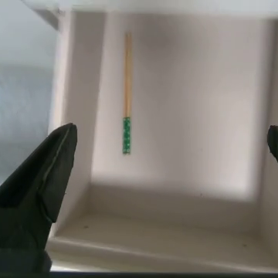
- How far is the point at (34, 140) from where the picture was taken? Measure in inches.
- Roughly 37.2 inches from the viewpoint.
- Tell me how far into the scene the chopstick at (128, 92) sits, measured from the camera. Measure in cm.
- I'd say 49.3 centimetres.
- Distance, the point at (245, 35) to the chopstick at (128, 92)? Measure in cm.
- I get 24.0 centimetres.
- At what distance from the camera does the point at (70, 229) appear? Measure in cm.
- Looks like 41.2 centimetres.
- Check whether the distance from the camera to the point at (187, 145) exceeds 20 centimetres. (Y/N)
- Y
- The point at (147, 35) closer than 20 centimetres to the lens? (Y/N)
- N
